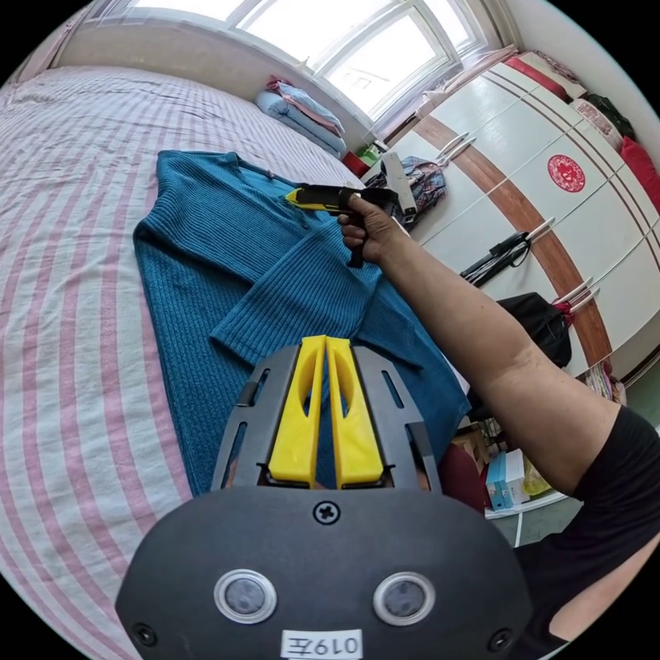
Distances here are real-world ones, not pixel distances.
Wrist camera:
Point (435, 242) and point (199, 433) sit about 257.4 centimeters from each other.
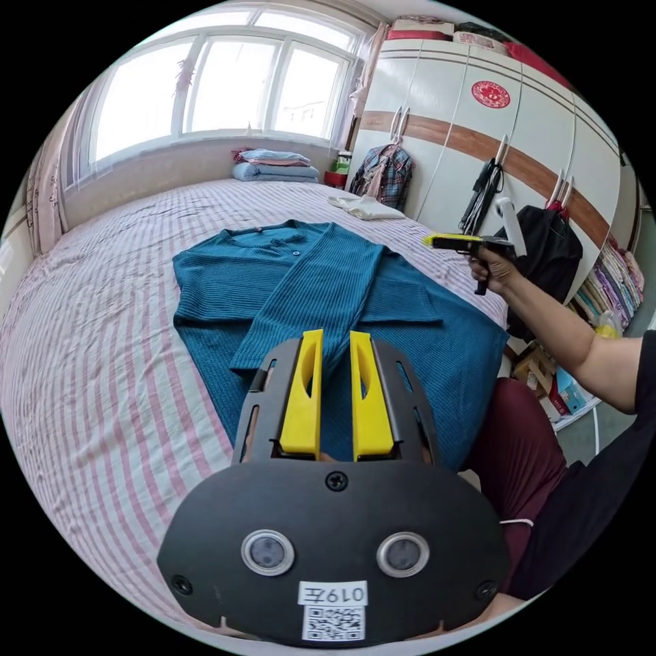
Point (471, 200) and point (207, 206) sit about 227.2 centimeters from each other.
